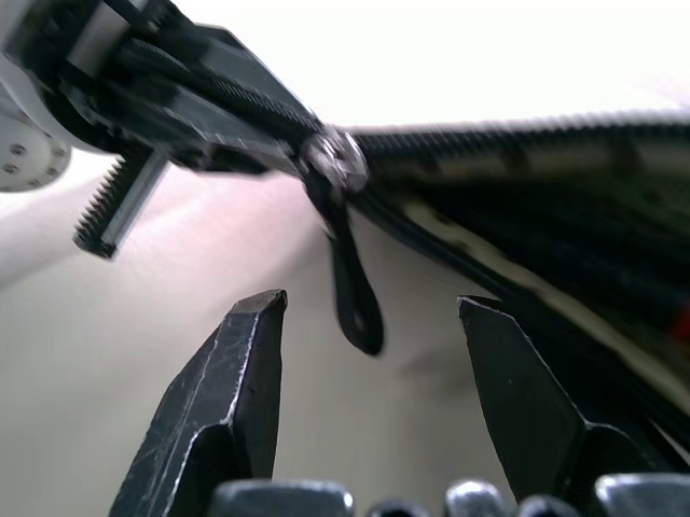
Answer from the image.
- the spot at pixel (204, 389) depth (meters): 0.063
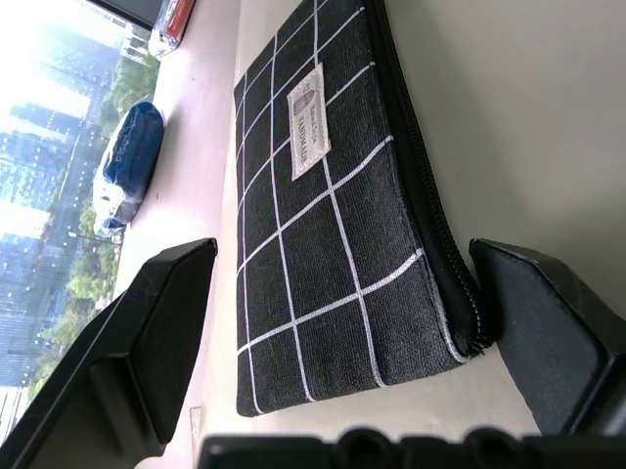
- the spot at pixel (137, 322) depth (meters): 0.064
